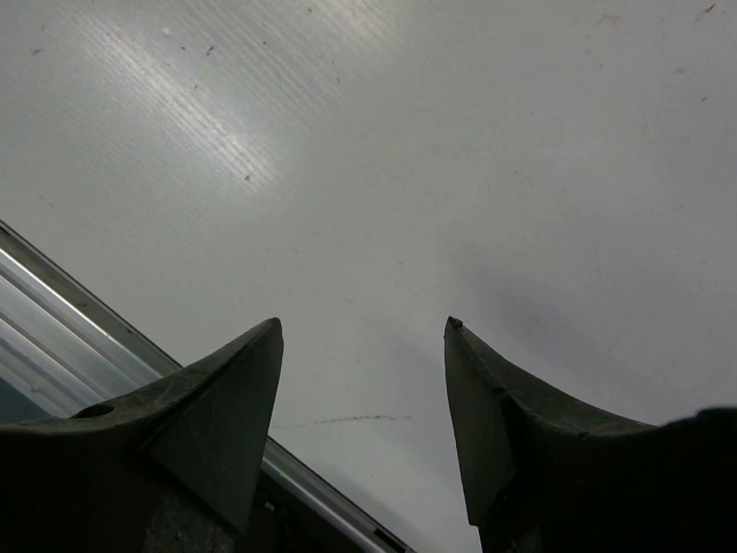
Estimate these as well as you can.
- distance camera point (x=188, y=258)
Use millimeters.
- 298 mm
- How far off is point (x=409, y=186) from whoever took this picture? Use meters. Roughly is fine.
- 0.27 m
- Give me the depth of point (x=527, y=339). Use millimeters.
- 292 mm
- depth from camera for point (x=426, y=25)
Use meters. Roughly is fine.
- 0.25 m
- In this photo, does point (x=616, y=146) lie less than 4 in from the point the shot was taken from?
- no
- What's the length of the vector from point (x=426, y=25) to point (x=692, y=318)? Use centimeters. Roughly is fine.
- 24 cm
